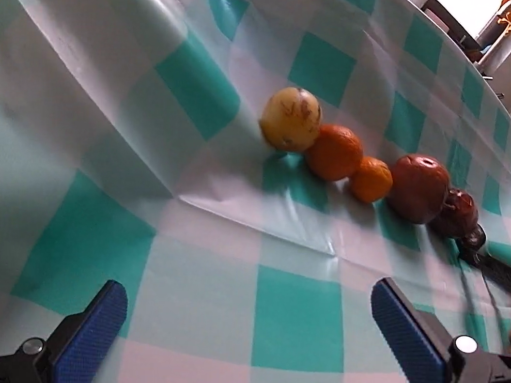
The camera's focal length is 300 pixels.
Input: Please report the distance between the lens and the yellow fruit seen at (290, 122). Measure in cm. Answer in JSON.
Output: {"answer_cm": 19.2}
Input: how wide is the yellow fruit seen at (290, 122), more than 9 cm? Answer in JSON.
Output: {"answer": false}
